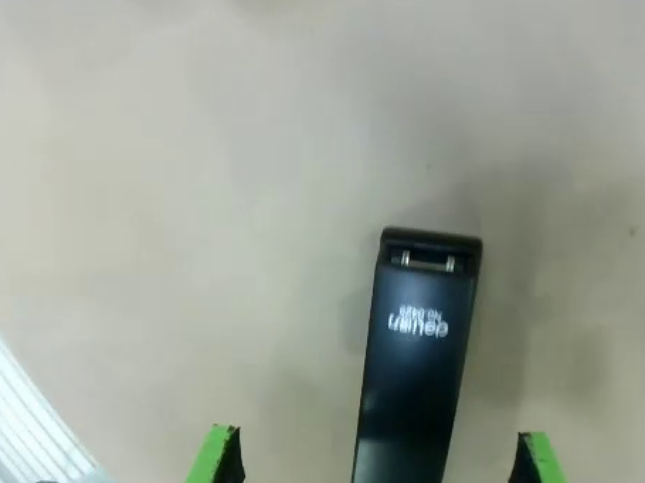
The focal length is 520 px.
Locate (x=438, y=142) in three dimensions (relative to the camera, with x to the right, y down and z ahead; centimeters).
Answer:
(3.5, -3.0, 15.1)

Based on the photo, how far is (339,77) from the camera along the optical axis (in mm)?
154

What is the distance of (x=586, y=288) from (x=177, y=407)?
0.569 ft

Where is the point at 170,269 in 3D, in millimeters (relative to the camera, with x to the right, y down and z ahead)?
(-59, 10, 194)

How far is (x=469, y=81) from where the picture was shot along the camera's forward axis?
0.469 feet

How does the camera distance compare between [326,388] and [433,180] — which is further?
[326,388]

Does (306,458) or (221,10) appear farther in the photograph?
(306,458)

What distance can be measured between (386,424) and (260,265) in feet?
0.242

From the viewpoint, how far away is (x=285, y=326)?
187 mm

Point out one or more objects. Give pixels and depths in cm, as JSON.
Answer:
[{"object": "stapler", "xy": [413, 421], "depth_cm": 13.4}]

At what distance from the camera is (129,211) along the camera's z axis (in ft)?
0.629

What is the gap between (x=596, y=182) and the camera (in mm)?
139

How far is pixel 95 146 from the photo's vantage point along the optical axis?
0.188 m

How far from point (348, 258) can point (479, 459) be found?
0.307 feet

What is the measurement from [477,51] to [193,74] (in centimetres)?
9.3

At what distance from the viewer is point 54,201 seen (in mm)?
203

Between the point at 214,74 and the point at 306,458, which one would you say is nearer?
the point at 214,74

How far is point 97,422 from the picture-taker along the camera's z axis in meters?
0.231
